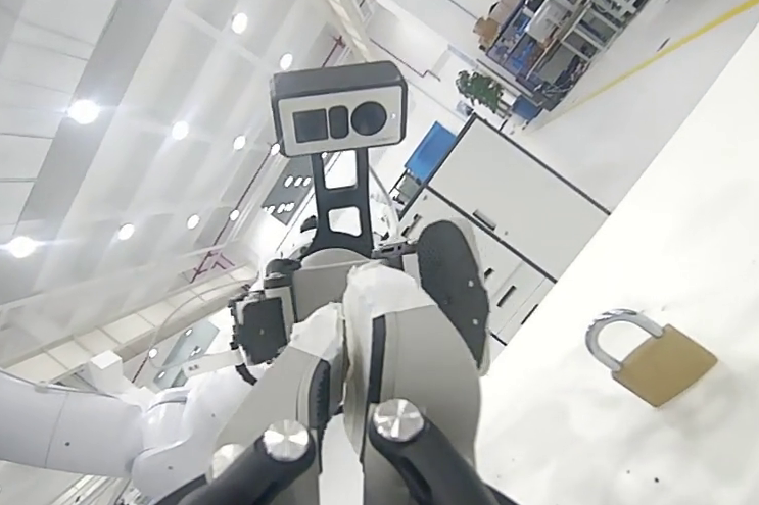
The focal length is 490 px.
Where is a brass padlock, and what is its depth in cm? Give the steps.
Position in the image: (653, 363)
Opposite edges: (624, 388), (666, 325)
Size in the image = sqrt((666 - 624)**2 + (388 - 325)**2) = 76 px
Physical size ~ 4.4 cm
Distance from the camera = focal length * physical size / size in the image = 490 * 4.4 / 76 = 28.4 cm
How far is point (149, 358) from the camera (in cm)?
692.9
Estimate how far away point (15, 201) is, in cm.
402.3
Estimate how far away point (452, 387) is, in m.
0.100
